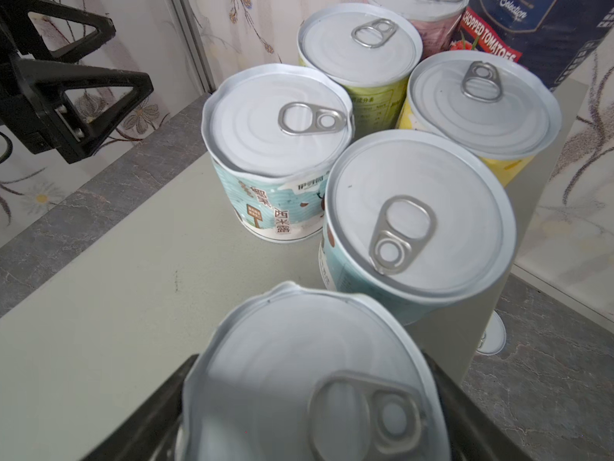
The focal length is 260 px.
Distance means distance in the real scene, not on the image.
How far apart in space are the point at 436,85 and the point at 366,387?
14.3 cm

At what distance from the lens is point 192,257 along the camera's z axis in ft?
0.526

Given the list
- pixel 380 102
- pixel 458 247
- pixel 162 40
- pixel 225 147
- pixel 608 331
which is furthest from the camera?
pixel 162 40

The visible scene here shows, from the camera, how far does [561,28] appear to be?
5.01 inches

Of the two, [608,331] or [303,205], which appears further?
[608,331]

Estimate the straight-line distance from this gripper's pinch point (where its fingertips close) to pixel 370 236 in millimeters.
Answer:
52

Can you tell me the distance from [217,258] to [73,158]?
0.514ft

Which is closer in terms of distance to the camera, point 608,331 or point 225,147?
point 225,147

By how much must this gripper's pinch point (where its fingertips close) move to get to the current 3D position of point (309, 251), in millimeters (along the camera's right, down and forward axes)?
(3, -35, 67)

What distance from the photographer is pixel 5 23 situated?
207 mm

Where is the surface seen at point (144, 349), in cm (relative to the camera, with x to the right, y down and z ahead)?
(-8.5, 5.8, 13.8)

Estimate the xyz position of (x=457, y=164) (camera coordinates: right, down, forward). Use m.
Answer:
(0.067, -0.028, 0.115)

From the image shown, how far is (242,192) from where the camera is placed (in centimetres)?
13.2

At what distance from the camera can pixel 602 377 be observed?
0.448 metres

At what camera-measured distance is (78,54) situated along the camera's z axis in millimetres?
250

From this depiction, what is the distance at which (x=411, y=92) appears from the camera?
0.137m

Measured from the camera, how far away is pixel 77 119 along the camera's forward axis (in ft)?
0.649

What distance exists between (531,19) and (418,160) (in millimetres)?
98

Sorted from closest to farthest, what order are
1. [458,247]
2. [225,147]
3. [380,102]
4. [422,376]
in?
1. [422,376]
2. [458,247]
3. [225,147]
4. [380,102]

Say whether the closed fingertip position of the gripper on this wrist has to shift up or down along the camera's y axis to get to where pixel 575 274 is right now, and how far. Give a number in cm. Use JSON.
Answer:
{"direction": "down", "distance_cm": 3.1}

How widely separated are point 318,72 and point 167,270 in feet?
0.453

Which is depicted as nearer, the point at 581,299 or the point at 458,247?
the point at 458,247

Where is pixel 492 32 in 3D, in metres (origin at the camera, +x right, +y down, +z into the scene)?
(0.108, -0.108, 0.147)

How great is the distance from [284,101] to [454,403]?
134 mm

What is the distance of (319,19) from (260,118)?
0.293ft

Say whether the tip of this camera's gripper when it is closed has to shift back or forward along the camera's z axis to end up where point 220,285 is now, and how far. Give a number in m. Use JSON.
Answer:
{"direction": "forward", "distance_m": 0.057}

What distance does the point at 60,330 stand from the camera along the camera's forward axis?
141 mm
